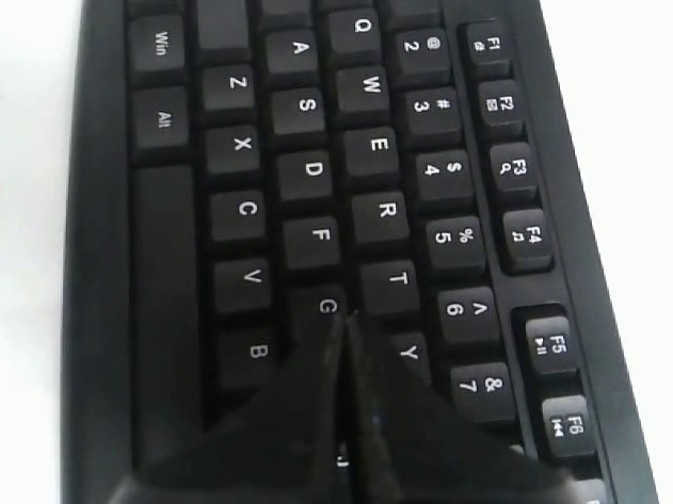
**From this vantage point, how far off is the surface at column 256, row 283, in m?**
In this image, the depth of the surface at column 256, row 283 is roughly 0.135 metres.

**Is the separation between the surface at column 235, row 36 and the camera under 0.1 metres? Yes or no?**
no

